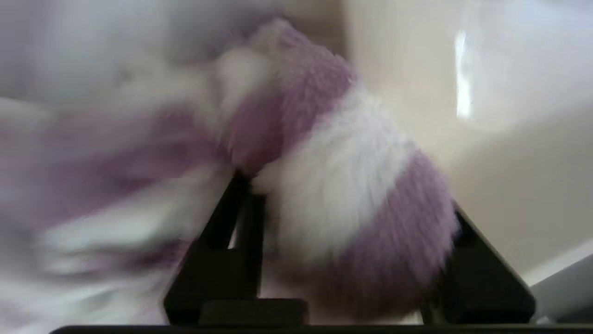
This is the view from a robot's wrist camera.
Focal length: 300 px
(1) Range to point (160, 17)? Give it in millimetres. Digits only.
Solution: 121
